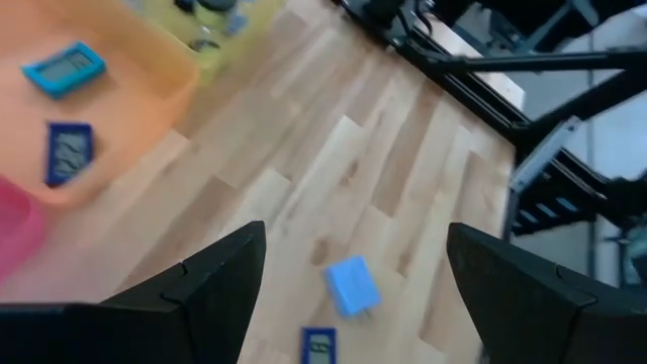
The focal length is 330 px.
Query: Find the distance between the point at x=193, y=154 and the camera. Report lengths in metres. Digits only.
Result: 0.368
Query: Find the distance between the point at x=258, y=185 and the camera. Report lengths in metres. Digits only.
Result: 0.385
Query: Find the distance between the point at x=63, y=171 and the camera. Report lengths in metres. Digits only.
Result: 0.296
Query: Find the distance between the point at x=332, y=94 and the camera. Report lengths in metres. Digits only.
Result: 0.489
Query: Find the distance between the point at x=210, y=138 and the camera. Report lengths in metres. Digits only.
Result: 0.384
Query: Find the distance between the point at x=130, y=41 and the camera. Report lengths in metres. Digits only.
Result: 0.368
